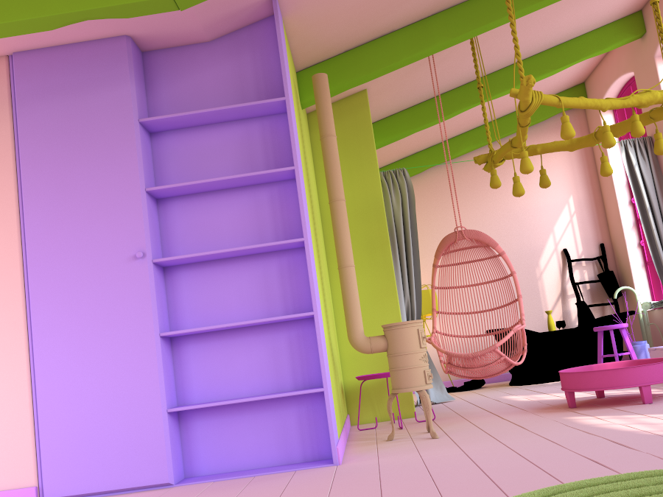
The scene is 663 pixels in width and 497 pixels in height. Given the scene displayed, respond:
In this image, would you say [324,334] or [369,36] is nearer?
[324,334]

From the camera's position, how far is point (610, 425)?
3996 mm

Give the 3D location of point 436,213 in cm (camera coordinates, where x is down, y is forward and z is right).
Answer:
(-52, 963, 154)

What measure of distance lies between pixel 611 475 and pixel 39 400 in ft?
10.7

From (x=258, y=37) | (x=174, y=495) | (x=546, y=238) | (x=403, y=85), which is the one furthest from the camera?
(x=546, y=238)

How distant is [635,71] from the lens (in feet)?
26.2

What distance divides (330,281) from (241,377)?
2.18 metres

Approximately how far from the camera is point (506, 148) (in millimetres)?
5583

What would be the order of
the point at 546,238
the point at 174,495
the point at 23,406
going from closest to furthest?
the point at 174,495
the point at 23,406
the point at 546,238

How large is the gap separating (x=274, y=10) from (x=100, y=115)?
1339 millimetres

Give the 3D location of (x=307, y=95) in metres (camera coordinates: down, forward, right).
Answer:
(-1.29, 5.56, -0.20)

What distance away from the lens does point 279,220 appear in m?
4.38

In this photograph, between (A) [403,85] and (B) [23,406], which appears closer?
(B) [23,406]

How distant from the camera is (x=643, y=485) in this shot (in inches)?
89.1

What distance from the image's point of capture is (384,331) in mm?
4747

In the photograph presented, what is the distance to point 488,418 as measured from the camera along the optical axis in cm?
518

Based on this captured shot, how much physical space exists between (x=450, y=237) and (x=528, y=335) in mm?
2803

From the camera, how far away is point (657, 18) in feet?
16.8

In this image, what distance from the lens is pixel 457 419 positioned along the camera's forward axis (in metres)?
5.42

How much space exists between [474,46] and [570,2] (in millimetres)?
1237

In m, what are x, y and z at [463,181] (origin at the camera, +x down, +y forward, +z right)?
(-0.99, 9.68, 1.95)

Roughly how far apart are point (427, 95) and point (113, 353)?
15.9 ft

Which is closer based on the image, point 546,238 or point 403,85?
point 403,85
